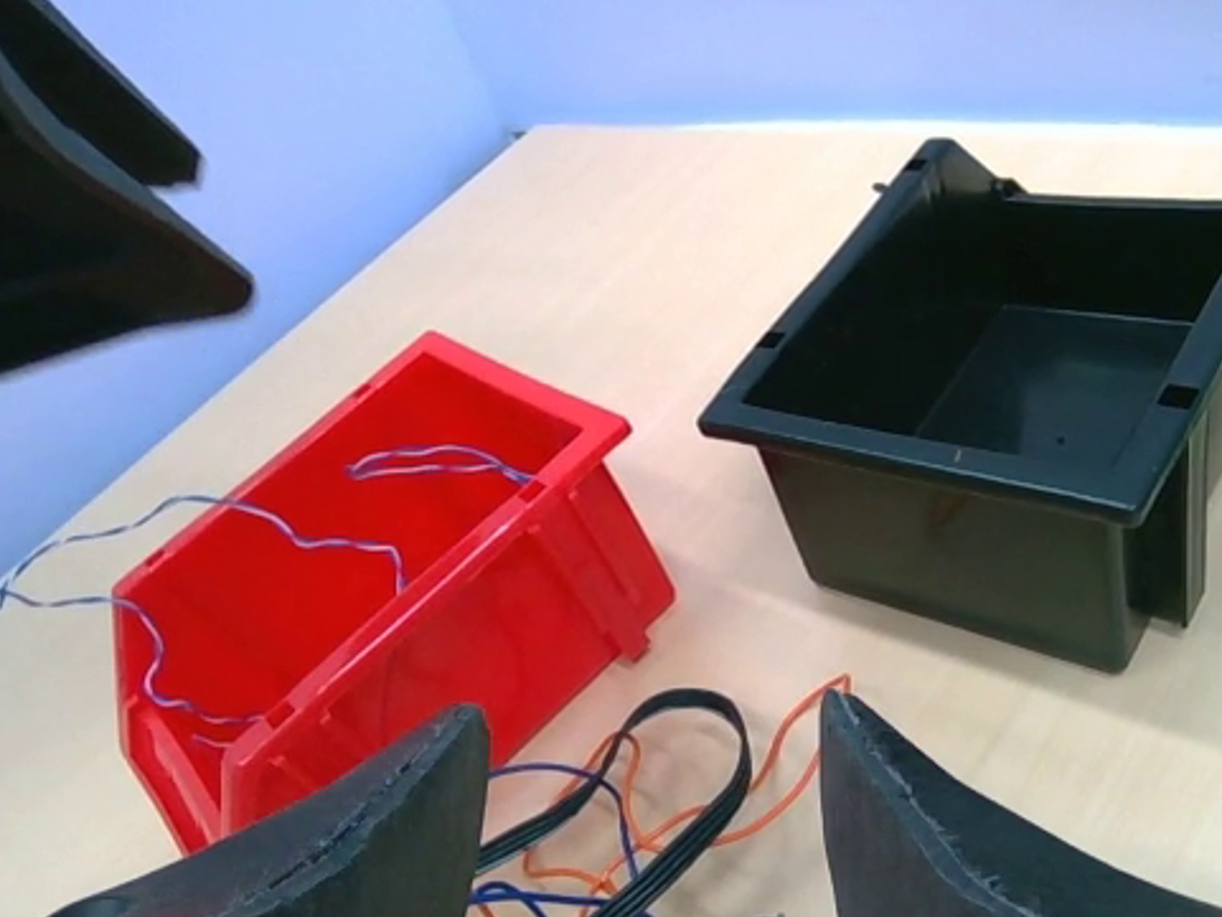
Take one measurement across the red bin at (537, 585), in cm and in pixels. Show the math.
Physical span ≈ 13.0 cm
Edges: (269, 464), (504, 761)
Apparent span = √((504 − 269)² + (761 − 464)²) = 379 px
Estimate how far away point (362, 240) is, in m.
0.671
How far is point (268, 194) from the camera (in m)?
0.619
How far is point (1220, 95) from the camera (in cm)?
40.4
